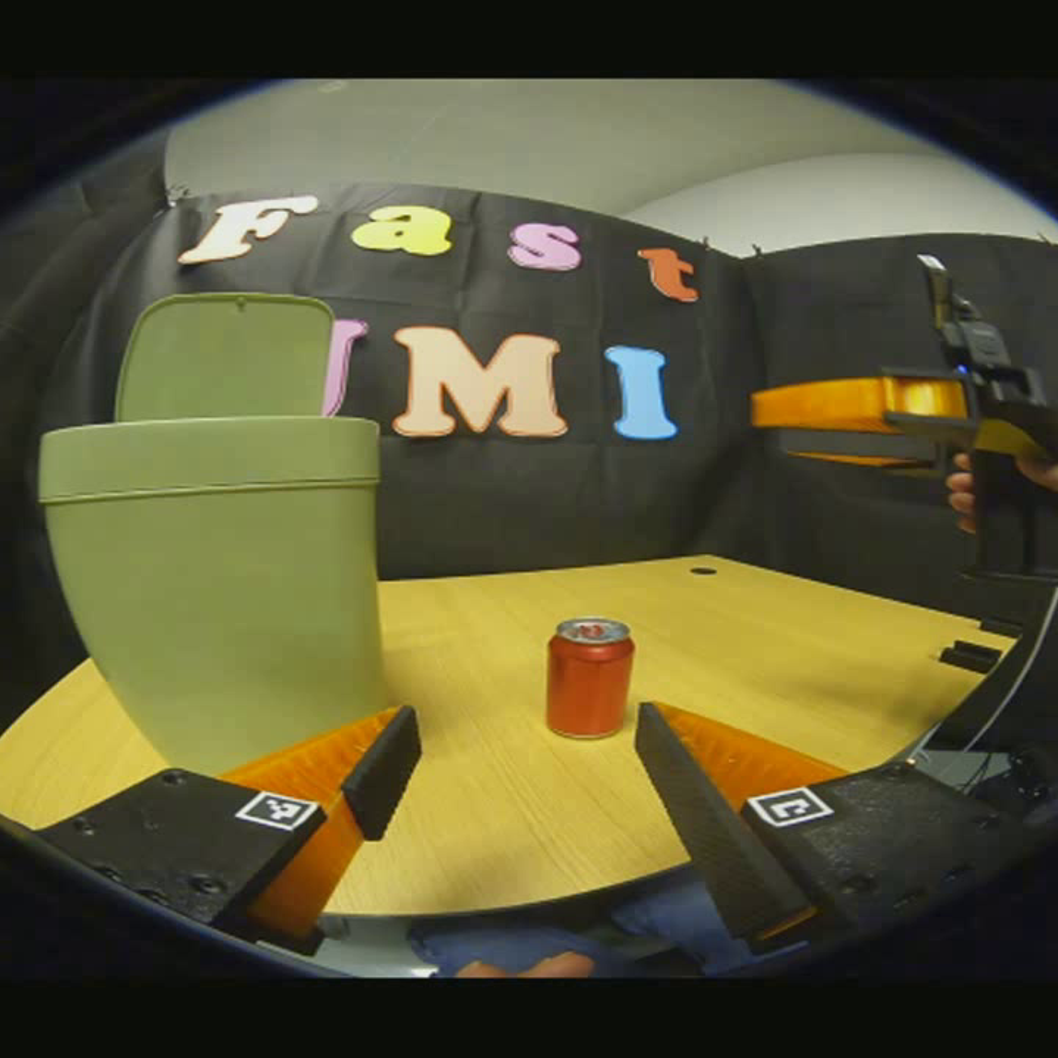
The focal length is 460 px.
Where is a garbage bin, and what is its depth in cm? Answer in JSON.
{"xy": [213, 588], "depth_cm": 19.4}
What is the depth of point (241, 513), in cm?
19.5
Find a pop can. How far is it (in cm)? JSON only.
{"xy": [589, 678], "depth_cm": 30.8}
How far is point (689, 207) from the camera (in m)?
1.50
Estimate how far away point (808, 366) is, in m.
0.91
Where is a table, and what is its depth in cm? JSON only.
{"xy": [792, 647], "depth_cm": 49.5}
